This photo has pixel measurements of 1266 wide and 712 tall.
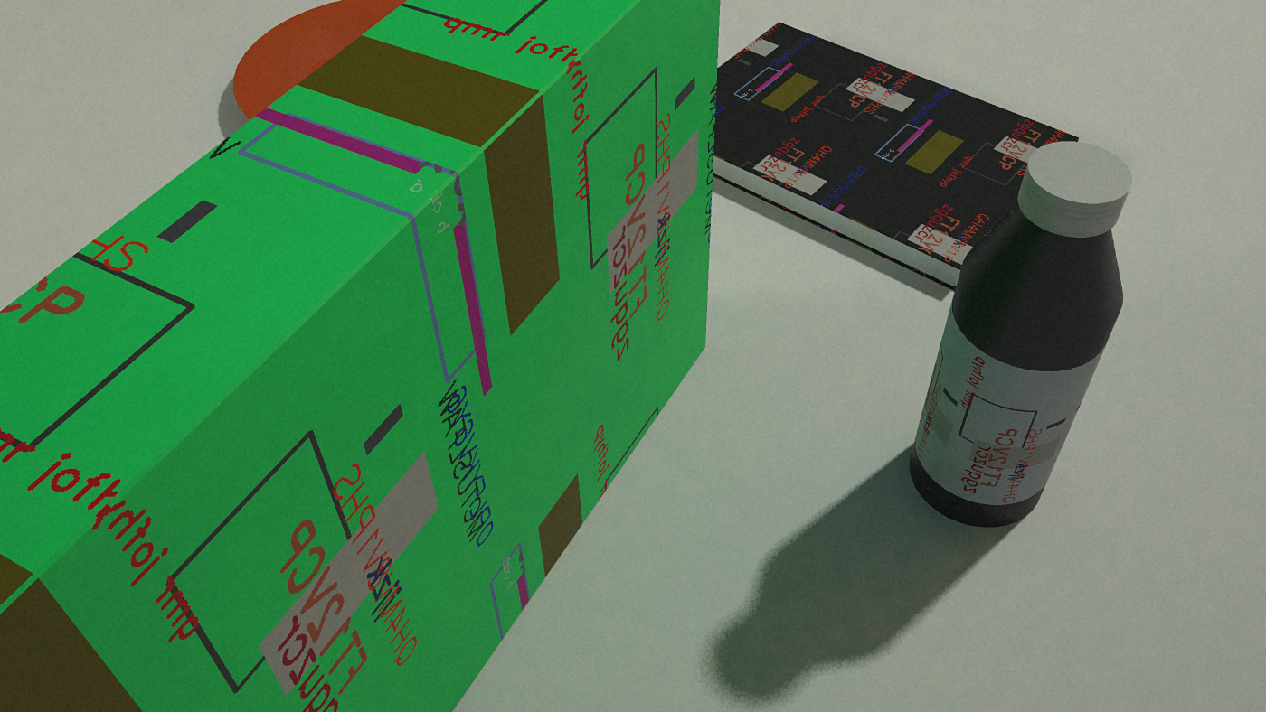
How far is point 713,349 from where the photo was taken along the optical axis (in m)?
0.49

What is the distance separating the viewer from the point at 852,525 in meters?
0.43

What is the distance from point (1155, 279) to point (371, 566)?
1.292 ft

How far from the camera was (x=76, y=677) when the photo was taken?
0.21 metres

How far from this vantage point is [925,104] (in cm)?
58.9

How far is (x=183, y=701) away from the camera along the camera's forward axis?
9.44 inches

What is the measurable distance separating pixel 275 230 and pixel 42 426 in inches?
2.55

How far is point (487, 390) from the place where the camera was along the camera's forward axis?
31.7 cm

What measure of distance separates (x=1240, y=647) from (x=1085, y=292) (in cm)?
15.0

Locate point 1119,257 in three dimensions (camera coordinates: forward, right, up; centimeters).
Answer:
(52.7, 23.1, 4.7)

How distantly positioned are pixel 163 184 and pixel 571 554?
31.7cm

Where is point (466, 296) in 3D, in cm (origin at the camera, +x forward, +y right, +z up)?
(28.7, -4.3, 1.5)

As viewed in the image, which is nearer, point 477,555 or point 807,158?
point 477,555

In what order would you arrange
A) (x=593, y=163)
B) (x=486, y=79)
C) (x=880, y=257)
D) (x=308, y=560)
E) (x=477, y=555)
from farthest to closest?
(x=880, y=257) → (x=477, y=555) → (x=593, y=163) → (x=486, y=79) → (x=308, y=560)

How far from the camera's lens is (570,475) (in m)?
0.40

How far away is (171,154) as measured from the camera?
1.953 ft

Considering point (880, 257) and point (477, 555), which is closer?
point (477, 555)
